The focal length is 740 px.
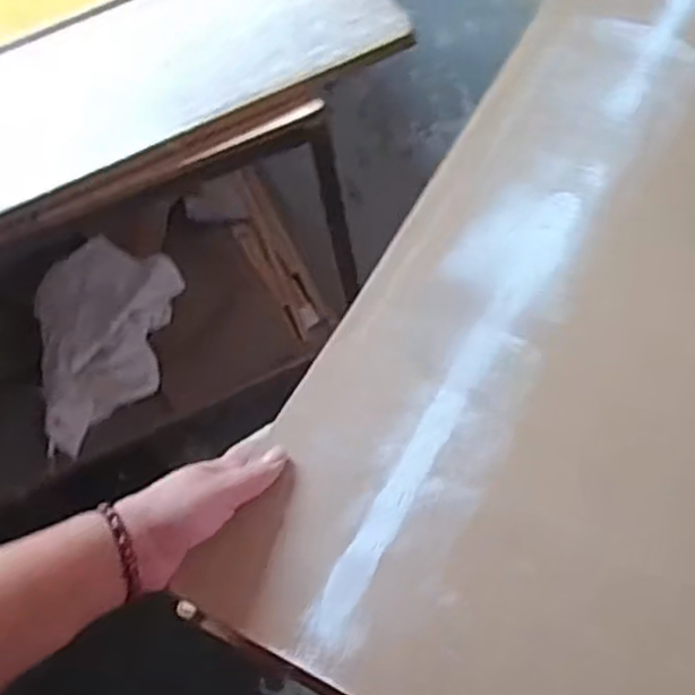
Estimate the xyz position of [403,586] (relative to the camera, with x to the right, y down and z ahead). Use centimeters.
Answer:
(4.0, 15.9, 47.4)

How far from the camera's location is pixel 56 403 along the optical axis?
1291 millimetres

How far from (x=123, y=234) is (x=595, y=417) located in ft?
3.504

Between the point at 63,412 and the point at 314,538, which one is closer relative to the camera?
the point at 314,538

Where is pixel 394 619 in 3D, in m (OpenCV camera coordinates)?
(0.033, 0.178, 0.466)

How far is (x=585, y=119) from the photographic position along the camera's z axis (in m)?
0.636

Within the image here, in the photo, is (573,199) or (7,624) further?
(573,199)

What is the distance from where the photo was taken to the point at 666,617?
462 mm

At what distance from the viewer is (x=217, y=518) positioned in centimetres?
49.1

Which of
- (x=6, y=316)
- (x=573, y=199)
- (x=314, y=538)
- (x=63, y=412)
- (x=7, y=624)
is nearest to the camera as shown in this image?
(x=7, y=624)

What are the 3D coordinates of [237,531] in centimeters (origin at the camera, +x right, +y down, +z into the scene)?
(-7.2, 13.2, 52.4)

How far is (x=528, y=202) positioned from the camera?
0.605 meters

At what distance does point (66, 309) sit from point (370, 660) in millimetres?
1020

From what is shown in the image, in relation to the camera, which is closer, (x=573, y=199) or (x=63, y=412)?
(x=573, y=199)

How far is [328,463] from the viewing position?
1.706 feet

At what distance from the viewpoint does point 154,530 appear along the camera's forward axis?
475mm

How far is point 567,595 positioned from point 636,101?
431 millimetres

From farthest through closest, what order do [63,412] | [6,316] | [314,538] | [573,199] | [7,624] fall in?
1. [6,316]
2. [63,412]
3. [573,199]
4. [314,538]
5. [7,624]

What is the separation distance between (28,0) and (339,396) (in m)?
0.883

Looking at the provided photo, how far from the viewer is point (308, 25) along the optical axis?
0.968m

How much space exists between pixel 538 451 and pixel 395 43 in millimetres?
637

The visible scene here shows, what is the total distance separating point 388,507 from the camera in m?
0.499

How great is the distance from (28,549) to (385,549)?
21.0 cm
